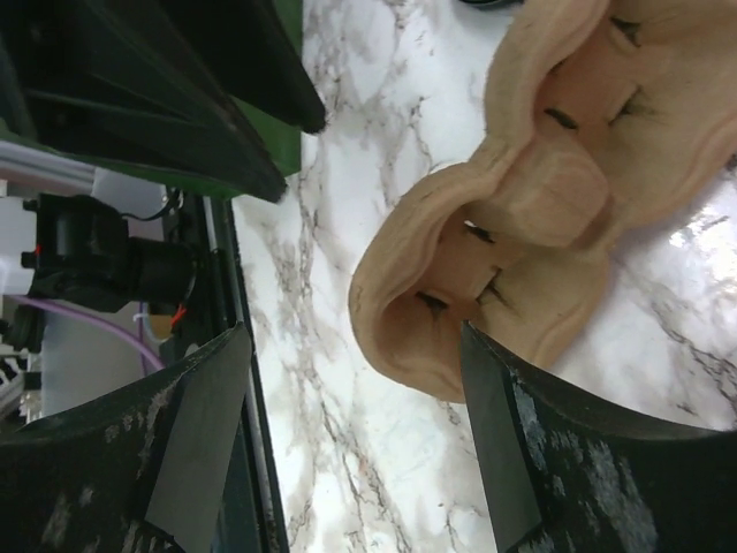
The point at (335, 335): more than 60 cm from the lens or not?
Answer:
nope
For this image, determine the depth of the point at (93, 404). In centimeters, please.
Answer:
8.8 cm
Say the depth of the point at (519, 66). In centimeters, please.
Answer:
16.1 cm
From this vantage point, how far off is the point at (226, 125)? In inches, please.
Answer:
5.4 in
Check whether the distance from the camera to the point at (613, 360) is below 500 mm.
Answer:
yep
